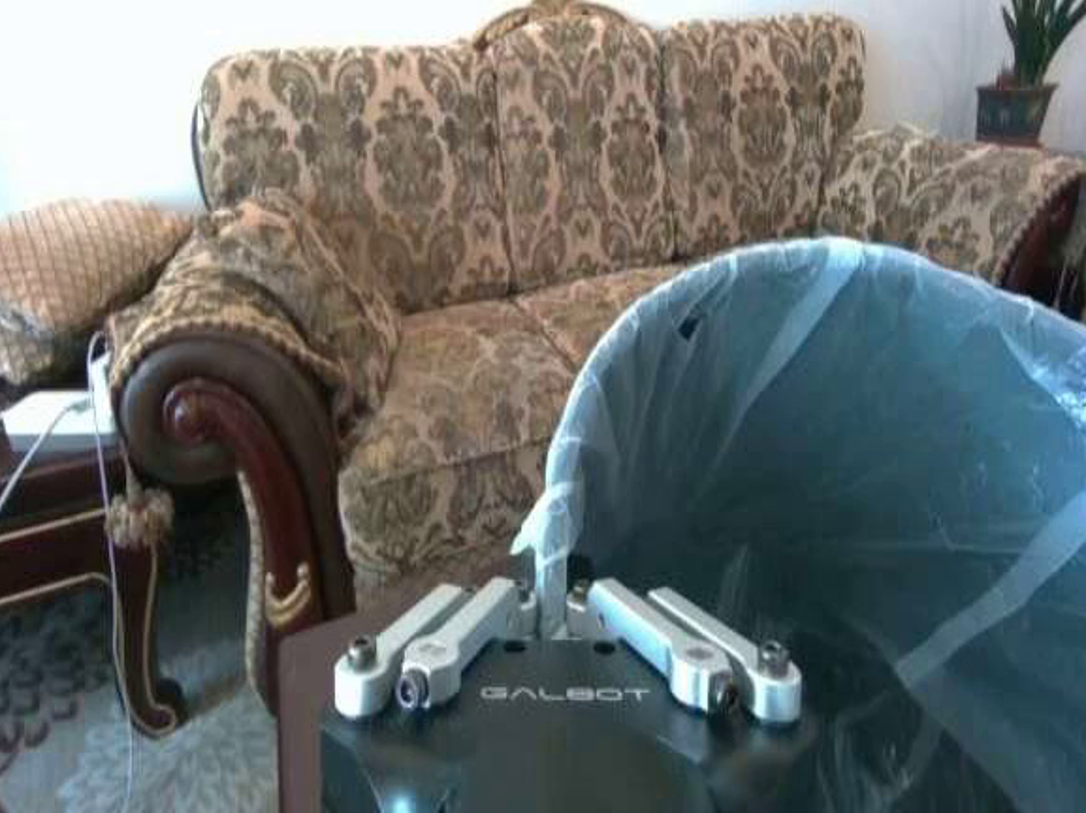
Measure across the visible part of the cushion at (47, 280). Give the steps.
Real size ≈ 34.1 cm
Edge pixels: (28, 211), (71, 362)
Size in the image = sqrt((71 - 28)^2 + (362 - 211)^2) = 157 px
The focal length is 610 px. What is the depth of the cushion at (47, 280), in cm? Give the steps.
Depth = focal length * real size / size in the image = 610 * 34.1 / 157 = 132.5 cm
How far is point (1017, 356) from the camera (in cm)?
21.5
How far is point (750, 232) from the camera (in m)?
1.965
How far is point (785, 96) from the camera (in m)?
1.949
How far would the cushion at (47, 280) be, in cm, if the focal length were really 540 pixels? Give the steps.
Depth = focal length * real size / size in the image = 540 * 34.1 / 157 = 117.3 cm
